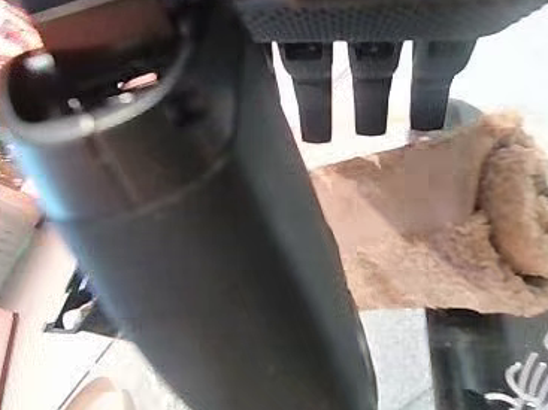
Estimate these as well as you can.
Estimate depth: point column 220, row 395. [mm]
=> 86 mm
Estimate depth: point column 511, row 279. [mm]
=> 153 mm
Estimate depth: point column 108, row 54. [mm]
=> 61 mm
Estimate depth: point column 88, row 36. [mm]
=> 59 mm
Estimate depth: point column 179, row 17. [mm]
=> 58 mm
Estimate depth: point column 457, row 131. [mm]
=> 139 mm
